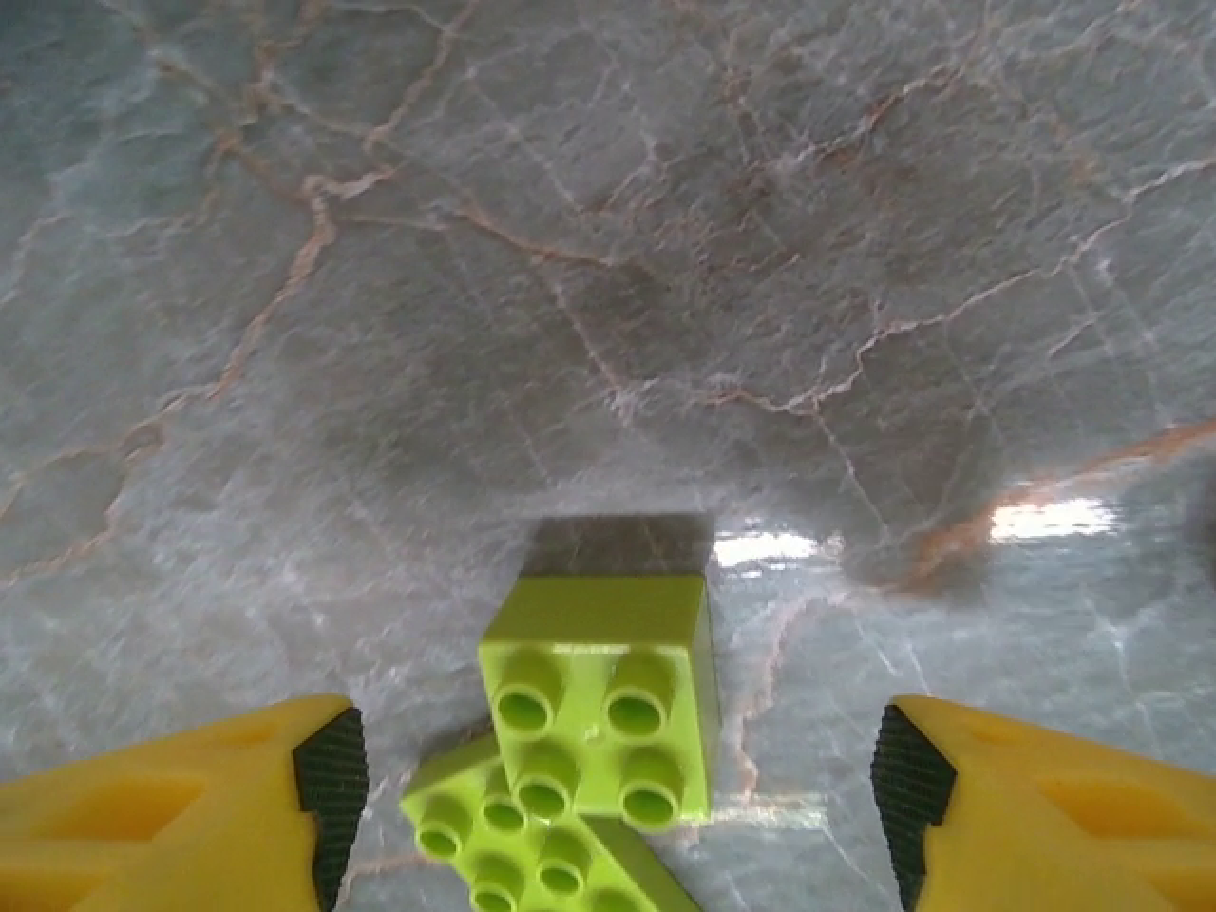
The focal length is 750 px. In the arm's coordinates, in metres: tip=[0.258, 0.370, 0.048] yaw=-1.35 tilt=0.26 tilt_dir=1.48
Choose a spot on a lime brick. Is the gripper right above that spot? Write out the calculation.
Lime brick: at (605, 696)
Where the gripper would land: (634, 685)
Gap right in the image ≈ -0.004 m
Gap up in the image ≈ -0.001 m
Image right, in the arm's axes = (cos(yaw), sin(yaw)) = (cos(-1.35), sin(-1.35)) = (0.219, -0.976)
Image up, in the arm's axes = (-sin(yaw), cos(yaw)) = (0.976, 0.219)
Move = gap right * image right + gap up * image up = -0.004 * (0.219, -0.976) + (-0.001) * (0.976, 0.219) = (-0.002, 0.004) m
Target = tip + move = (0.258, 0.370) + (-0.002, 0.004) = (0.256, 0.374) m
Distance to move = sqrt((-0.002)^2 + 0.004^2) = 0.004 m
Lined up (within 0.02 m)? 0.004 < 0.02, so yes
